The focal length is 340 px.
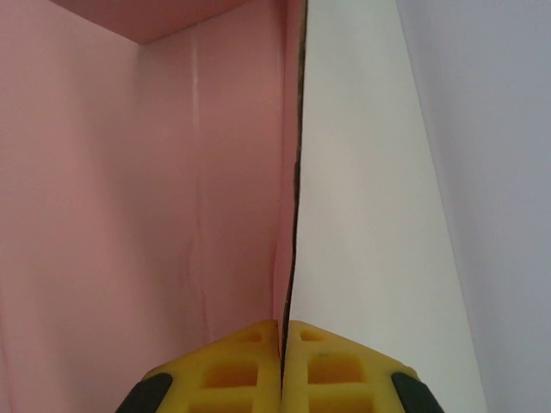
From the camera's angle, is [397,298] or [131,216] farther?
[397,298]

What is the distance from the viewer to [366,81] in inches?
13.36

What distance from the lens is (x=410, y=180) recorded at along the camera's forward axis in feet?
1.248

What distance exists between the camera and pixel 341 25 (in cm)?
32.0

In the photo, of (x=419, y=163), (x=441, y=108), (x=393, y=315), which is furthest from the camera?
(x=441, y=108)

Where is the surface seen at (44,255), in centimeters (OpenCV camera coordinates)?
(-9.8, 2.1, 14.1)

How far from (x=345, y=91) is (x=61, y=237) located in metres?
0.258

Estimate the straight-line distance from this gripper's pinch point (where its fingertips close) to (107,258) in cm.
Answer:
10.4

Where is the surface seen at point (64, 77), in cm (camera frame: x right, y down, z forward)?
(-9.8, -5.9, 15.3)

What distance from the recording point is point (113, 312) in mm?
157

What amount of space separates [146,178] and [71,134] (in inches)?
1.53

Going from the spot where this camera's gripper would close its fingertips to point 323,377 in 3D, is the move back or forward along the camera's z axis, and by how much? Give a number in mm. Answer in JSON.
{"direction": "back", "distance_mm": 22}

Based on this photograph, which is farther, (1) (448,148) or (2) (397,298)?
(1) (448,148)

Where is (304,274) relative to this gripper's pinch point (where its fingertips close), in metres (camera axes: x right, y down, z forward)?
(0.019, 0.014, 0.153)

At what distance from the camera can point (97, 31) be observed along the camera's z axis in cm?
16.6

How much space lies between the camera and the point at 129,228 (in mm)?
167

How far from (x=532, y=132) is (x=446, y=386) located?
31.6 centimetres

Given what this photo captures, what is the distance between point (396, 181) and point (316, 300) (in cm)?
17.4

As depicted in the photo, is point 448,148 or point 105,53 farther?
point 448,148

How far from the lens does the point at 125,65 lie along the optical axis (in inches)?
6.82

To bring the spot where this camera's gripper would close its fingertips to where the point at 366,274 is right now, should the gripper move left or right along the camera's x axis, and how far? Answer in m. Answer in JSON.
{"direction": "right", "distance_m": 0.079}

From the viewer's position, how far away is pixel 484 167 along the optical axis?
444mm

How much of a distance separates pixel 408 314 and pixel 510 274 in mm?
220

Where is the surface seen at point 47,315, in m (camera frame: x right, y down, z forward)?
(-0.096, 0.046, 0.140)

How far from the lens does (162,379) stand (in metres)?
0.061

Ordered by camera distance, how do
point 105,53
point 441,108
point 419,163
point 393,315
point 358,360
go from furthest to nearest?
point 441,108
point 419,163
point 393,315
point 105,53
point 358,360

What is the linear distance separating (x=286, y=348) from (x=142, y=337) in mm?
120
